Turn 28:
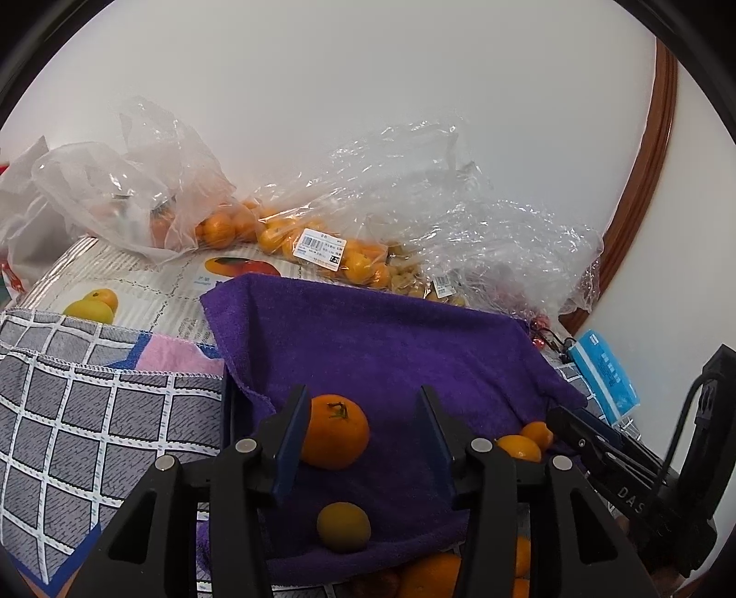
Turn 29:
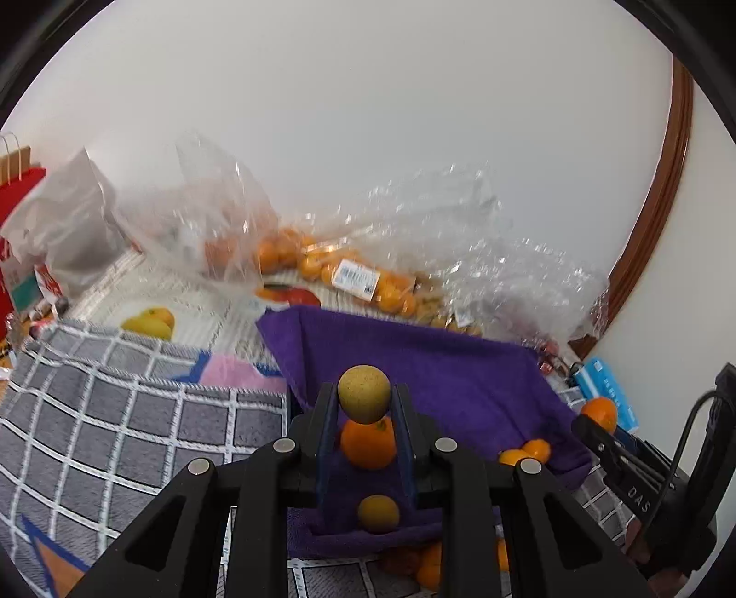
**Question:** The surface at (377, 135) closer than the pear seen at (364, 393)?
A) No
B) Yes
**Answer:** A

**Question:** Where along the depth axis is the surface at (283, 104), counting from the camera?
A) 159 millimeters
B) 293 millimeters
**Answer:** B

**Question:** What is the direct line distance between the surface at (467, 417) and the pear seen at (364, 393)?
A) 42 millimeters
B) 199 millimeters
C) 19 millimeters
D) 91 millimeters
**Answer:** B

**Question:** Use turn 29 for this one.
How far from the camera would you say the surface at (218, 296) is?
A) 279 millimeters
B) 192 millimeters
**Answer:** A

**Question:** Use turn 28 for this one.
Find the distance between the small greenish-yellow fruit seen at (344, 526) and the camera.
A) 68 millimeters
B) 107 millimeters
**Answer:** B

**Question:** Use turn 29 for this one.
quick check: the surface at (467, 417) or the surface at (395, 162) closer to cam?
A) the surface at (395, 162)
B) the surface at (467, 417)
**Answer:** B

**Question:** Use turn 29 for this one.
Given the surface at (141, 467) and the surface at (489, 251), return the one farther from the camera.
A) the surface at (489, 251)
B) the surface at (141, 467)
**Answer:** A

